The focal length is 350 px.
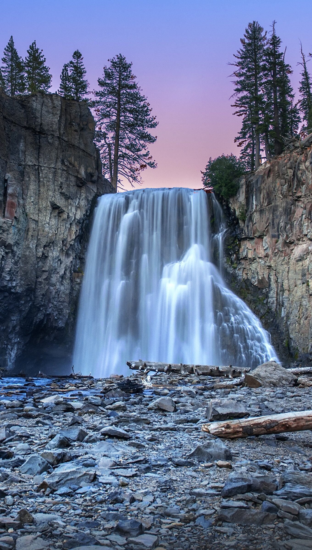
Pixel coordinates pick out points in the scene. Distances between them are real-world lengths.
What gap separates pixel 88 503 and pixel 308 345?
1699 centimetres

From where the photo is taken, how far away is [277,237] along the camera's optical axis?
19.9 m

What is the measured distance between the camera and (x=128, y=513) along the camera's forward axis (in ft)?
8.00

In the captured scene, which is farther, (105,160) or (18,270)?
(105,160)

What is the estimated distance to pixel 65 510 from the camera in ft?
8.02

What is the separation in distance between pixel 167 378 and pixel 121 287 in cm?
937

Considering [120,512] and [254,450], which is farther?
[254,450]

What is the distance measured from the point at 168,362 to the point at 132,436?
13194 mm

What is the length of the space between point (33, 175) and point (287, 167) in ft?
47.7

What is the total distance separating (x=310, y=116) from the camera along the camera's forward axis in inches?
969

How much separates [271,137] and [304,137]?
4.98m

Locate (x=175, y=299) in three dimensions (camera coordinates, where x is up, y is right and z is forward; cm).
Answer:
(-140, 110, 1952)

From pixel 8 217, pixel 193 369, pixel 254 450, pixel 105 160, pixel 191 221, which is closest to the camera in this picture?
pixel 254 450

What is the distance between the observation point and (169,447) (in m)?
4.07

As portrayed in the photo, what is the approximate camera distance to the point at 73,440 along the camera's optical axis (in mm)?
4246

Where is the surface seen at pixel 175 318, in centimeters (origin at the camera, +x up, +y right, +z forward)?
(-236, 108, 1897)

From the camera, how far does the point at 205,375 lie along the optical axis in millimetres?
13242

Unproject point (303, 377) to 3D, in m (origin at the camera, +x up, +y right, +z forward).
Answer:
(-3.19, 4.62, 10.86)

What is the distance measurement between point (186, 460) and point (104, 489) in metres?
1.01

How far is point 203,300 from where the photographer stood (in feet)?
63.4

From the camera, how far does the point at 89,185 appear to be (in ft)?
74.0

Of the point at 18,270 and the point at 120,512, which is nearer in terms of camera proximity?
the point at 120,512

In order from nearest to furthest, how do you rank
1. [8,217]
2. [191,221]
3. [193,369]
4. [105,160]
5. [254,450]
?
[254,450] → [193,369] → [8,217] → [191,221] → [105,160]
